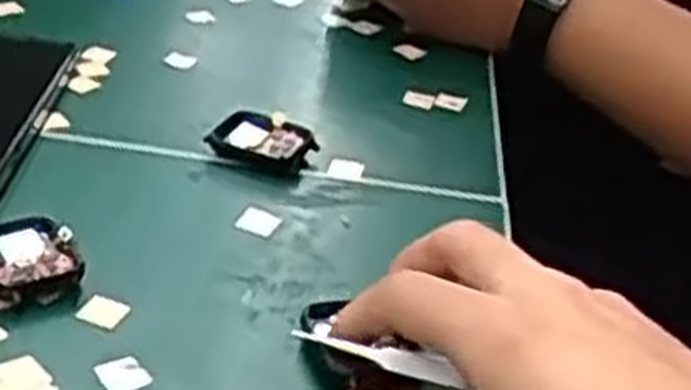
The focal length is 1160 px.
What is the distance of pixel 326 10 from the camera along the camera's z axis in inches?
28.02

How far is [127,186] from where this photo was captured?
497mm

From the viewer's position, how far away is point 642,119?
644 millimetres

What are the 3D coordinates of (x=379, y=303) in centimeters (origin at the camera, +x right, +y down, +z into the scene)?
(1.1, 3.5, 37.9)

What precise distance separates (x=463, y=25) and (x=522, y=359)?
0.42m

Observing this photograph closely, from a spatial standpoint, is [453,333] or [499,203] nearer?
[453,333]

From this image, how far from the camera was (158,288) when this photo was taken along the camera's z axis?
441mm

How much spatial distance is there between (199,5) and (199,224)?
0.25m

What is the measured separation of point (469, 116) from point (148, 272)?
9.44 inches

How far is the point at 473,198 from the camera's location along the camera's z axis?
0.53m

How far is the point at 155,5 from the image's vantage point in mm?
691

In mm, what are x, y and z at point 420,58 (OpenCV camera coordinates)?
(43, -78, 662)

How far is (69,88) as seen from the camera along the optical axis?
1.915 ft

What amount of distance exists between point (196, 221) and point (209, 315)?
6.2 centimetres

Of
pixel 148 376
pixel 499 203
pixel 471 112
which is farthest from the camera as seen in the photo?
pixel 471 112

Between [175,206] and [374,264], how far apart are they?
8.8cm

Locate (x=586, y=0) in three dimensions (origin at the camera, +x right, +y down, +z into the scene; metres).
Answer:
(0.130, -0.105, 0.633)

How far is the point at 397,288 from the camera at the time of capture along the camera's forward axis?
37.5 cm

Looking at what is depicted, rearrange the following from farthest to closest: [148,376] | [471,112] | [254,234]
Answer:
1. [471,112]
2. [254,234]
3. [148,376]

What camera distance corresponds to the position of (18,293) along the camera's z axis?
16.51 inches

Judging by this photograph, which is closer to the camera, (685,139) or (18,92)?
(18,92)

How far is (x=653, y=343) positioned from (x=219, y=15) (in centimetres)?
40.3

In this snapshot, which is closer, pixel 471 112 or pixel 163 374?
pixel 163 374
